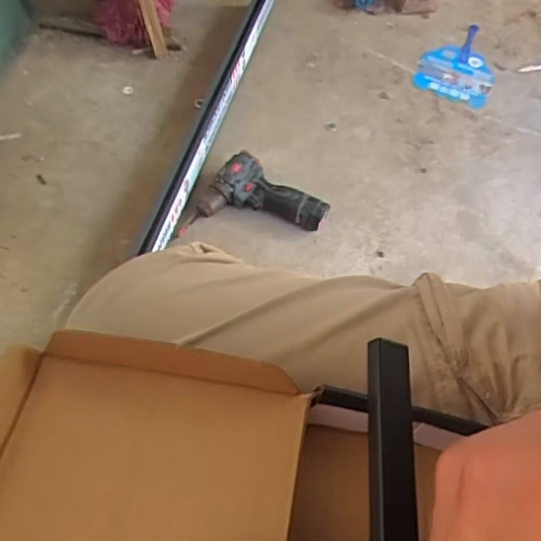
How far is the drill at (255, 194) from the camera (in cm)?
101.1
